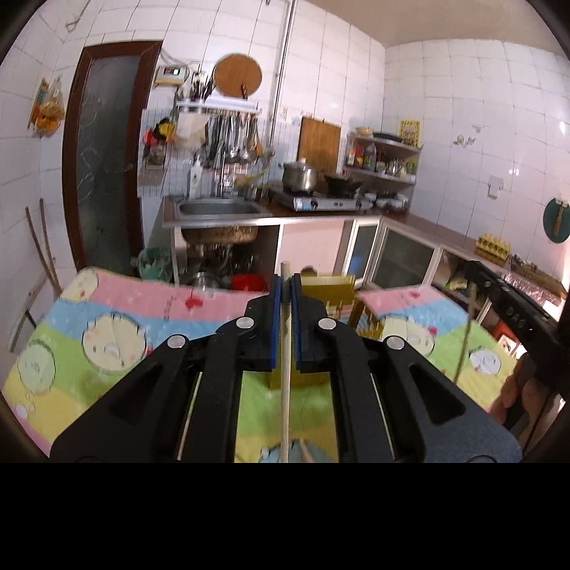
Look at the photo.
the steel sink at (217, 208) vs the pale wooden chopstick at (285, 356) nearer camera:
the pale wooden chopstick
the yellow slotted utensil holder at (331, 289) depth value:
31 centimetres
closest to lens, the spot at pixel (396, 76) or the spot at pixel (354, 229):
the spot at pixel (354, 229)
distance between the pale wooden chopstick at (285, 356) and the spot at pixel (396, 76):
275 centimetres
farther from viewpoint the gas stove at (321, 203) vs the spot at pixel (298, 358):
the gas stove at (321, 203)
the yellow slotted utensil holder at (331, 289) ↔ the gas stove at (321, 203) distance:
109 centimetres
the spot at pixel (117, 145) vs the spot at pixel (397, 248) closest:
the spot at pixel (117, 145)
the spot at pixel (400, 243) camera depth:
150 centimetres
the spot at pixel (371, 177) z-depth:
212 centimetres
